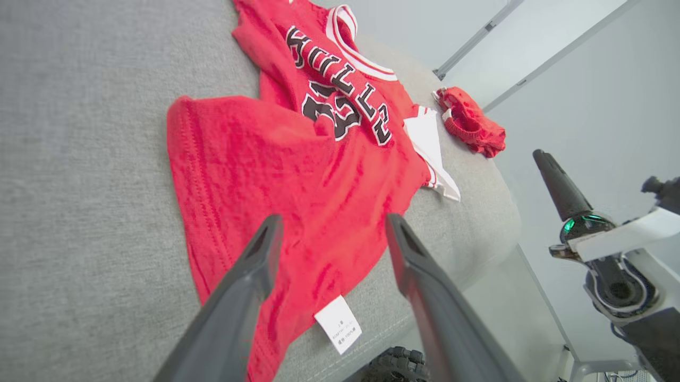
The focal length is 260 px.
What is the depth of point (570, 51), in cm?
99.0
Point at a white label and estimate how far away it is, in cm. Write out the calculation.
Location: (338, 324)
Endpoints: (327, 305), (353, 343)
Span in pixels = √((353 − 327)² + (343 − 305)²) = 46 px
Physical span ≈ 3.3 cm
Distance from the camera = focal length × physical span ÷ span in pixels = 260 × 3.3 ÷ 46 = 18.7 cm
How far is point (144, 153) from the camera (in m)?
0.156
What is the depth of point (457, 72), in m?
1.293
